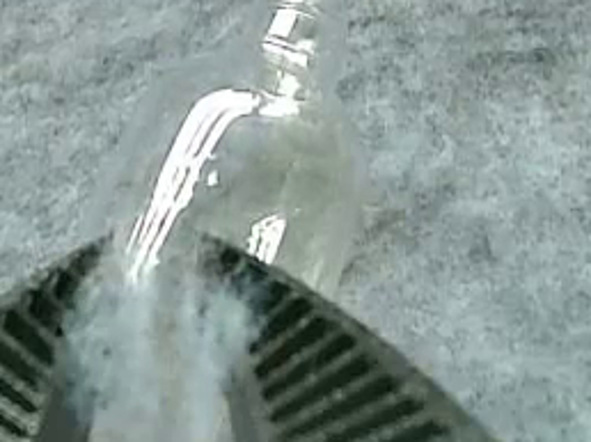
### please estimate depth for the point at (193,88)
20.6 cm

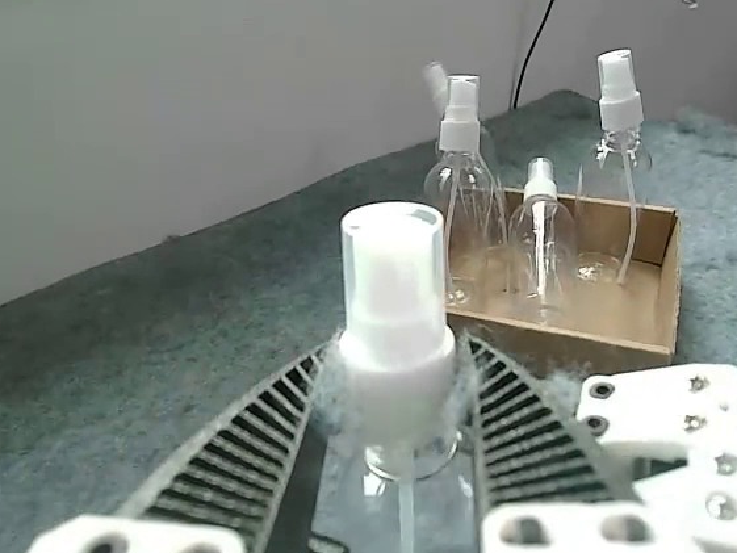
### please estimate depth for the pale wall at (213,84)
46.4 cm

